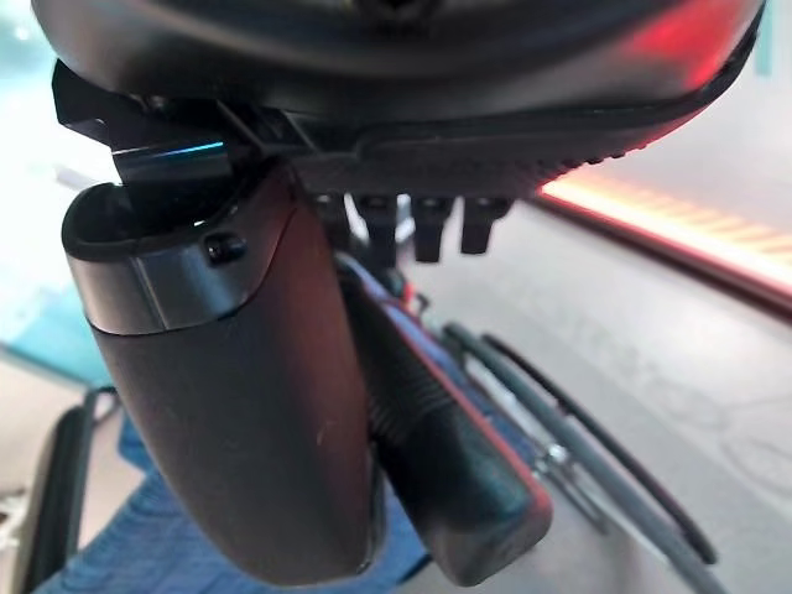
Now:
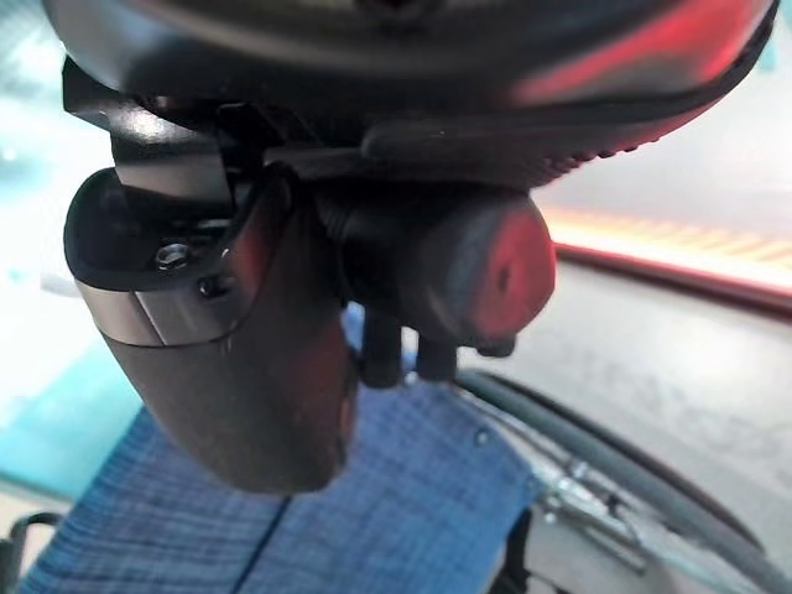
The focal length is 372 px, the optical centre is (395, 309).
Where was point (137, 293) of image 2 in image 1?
on the gripper
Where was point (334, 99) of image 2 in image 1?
on the gripper
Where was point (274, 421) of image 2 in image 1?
on the gripper
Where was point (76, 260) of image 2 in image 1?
on the gripper
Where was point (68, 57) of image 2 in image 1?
on the gripper
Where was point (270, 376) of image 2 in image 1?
on the gripper
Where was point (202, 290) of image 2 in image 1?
on the gripper
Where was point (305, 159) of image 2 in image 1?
on the gripper
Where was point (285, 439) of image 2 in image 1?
on the gripper
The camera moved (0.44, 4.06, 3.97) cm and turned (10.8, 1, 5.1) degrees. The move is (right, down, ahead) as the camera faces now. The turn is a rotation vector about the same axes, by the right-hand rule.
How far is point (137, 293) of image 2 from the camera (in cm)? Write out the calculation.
Match in image 1: it moves with the camera, so can't triangulate
Estimated depth ≈ 5.0 cm
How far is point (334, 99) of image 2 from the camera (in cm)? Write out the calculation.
Match in image 1: it moves with the camera, so can't triangulate
Estimated depth ≈ 4.6 cm
